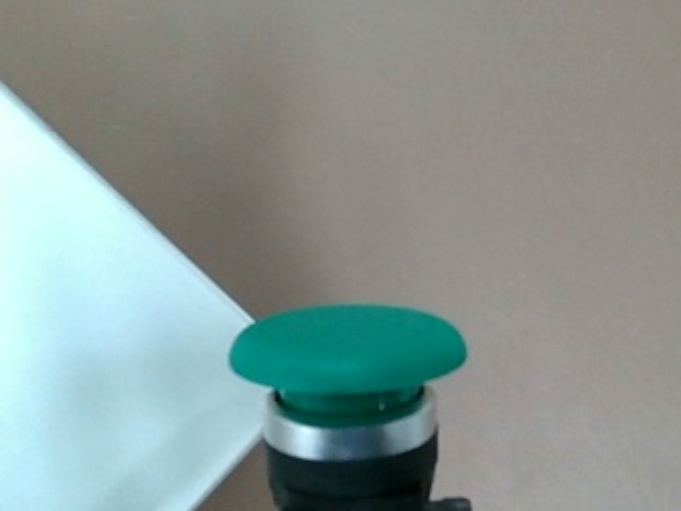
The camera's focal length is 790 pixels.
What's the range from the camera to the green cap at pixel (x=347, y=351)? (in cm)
Roughly 13.1 cm.
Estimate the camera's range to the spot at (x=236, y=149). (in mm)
Its depth is about 429 mm.
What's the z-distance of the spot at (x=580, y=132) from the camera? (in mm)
Roughly 414 mm.
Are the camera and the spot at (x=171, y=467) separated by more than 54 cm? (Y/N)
N.
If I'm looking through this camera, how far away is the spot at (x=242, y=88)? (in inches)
It's roughly 17.2 in from the lens.
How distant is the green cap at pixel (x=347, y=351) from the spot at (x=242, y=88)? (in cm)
Estimated: 32.7 cm.
